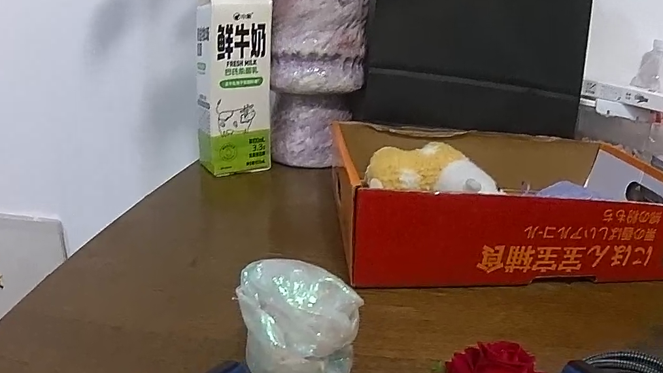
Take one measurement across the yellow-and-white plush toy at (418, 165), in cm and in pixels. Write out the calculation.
Real span ≈ 10.6 cm
Opposite edges: (369, 164), (481, 168)
Span in pixels = √((481 - 369)² + (168 - 164)²) = 112 px
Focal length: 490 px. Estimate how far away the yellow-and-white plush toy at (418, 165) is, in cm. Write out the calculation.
Distance = focal length × real span / span in pixels = 490 × 10.6 / 112 = 46.4 cm
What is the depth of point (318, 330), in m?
0.213
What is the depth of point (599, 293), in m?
0.350
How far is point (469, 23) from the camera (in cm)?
51.1
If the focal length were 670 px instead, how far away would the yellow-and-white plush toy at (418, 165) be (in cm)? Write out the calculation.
Distance = focal length × real span / span in pixels = 670 × 10.6 / 112 = 63.4 cm
